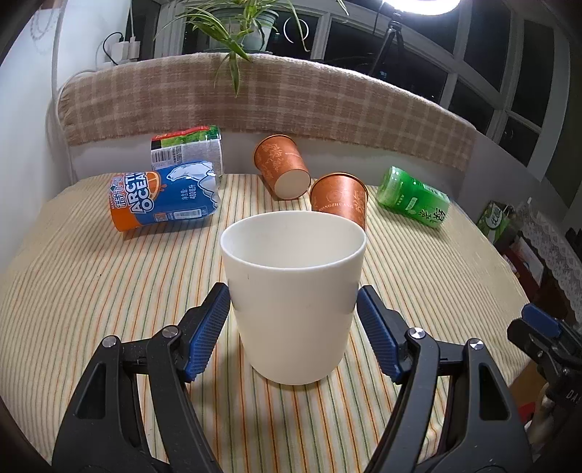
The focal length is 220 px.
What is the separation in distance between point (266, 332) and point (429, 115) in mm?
482

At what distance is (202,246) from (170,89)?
25.9 cm

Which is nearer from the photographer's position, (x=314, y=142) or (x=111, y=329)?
(x=111, y=329)

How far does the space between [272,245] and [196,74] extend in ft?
0.99

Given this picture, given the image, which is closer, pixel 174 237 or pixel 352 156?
pixel 174 237

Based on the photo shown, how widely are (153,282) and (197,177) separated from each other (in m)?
0.11

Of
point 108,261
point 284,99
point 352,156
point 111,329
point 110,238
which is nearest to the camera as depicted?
point 111,329

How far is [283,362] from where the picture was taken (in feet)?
0.35

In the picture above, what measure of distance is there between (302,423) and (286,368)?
5.9cm

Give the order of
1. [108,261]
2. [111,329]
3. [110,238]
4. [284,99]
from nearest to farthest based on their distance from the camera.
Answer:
[111,329], [108,261], [110,238], [284,99]

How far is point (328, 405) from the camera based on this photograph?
125 mm

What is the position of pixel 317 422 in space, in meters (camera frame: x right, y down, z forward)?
(0.018, 0.135, 0.114)

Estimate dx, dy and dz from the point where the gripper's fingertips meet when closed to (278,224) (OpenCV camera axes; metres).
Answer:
(-0.008, -0.038, 0.007)

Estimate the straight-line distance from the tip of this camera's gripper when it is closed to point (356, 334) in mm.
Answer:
92

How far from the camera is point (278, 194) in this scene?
29.9 centimetres

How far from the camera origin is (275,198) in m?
0.31

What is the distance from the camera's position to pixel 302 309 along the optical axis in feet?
0.29

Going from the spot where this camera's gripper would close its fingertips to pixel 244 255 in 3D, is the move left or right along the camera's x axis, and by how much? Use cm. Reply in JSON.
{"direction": "left", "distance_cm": 2.7}

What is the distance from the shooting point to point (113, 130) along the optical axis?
27.2 centimetres

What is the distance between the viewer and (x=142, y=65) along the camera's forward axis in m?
0.22

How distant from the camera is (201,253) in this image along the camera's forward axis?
215mm

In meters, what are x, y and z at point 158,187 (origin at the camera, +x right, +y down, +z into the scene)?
(-0.135, -0.043, 0.195)

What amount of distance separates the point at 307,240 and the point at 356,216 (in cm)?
9.4

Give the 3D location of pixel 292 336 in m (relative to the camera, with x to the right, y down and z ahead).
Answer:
(0.000, 0.049, 0.095)

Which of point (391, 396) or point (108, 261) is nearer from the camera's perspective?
point (391, 396)

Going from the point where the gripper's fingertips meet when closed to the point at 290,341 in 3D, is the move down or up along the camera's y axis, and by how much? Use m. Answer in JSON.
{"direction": "down", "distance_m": 0.017}

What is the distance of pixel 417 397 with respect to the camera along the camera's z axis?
4.2cm
